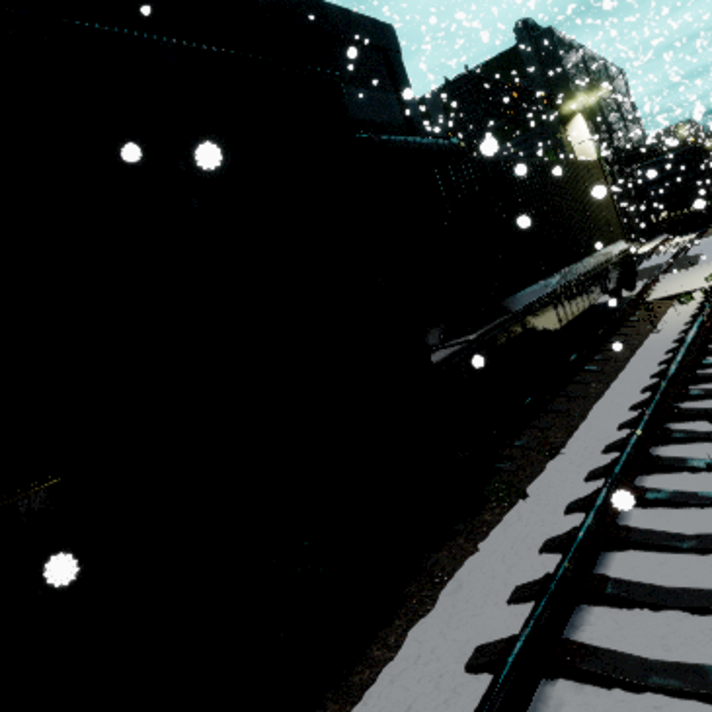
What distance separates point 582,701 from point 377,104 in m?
18.3

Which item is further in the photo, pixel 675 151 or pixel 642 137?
pixel 642 137

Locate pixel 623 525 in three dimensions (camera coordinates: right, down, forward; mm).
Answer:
(2003, 1273, 5207)

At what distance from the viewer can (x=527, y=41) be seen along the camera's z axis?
1546 inches

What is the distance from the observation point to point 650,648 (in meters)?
3.93

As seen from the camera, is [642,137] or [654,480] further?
[642,137]

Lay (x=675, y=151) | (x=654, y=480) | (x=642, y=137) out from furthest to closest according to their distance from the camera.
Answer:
(x=642, y=137)
(x=675, y=151)
(x=654, y=480)

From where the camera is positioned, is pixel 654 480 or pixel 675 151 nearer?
pixel 654 480

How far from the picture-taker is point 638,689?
3.62 metres

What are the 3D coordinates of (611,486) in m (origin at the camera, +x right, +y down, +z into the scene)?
(2.09, 1.06, 5.65)

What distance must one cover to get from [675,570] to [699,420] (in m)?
3.31

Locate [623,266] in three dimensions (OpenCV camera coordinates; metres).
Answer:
(6.92, -2.48, 17.49)

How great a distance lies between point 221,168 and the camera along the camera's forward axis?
5.03 meters

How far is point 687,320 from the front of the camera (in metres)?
13.4

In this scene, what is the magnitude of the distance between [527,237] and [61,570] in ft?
37.6

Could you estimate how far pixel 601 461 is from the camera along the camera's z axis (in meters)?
7.13

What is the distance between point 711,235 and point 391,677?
3534 centimetres

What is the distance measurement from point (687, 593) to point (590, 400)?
597 centimetres

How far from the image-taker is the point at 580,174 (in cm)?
1664

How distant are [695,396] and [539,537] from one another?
357 centimetres

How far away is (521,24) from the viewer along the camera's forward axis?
129 ft

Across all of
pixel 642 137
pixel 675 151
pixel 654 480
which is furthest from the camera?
pixel 642 137

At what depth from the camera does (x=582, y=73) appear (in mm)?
45227
